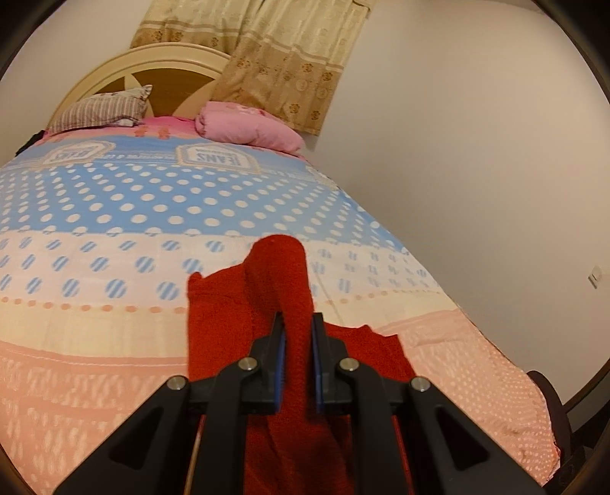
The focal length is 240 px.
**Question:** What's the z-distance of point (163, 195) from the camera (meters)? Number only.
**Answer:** 0.432

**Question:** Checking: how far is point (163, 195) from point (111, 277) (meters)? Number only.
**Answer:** 0.258

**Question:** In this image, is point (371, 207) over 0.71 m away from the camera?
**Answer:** Yep.

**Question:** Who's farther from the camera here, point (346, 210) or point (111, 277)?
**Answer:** point (346, 210)

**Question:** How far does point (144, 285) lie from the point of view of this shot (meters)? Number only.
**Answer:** 0.253

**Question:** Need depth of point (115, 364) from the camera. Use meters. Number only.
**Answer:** 0.162

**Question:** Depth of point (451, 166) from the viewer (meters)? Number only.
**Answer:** 1.178

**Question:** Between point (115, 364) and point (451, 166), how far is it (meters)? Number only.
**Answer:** 1.702

